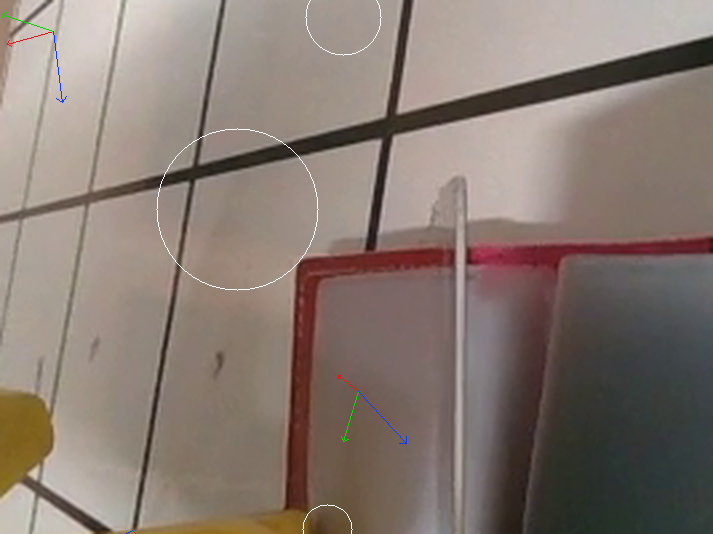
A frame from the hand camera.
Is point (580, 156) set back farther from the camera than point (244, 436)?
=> No.
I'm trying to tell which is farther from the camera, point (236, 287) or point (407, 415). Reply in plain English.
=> That's point (236, 287).
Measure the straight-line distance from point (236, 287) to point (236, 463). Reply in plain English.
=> Around 42 mm.
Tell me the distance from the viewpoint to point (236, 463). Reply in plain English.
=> Somewhere near 231 mm.
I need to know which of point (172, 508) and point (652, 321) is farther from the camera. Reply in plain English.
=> Point (172, 508) is the more distant one.
